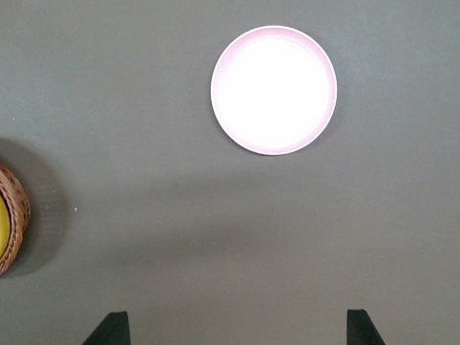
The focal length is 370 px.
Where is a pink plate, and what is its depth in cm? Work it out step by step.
Location: (274, 89)
Opposite edges: (273, 26), (273, 155)
Apparent size = 155 − 26 = 129 px
Real size ≈ 19.7 cm
Depth = focal length × real size ÷ apparent size = 370 × 19.7 ÷ 129 = 56.5 cm
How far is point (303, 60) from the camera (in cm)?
57.4
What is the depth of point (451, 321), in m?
0.66
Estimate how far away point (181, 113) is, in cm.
60.5
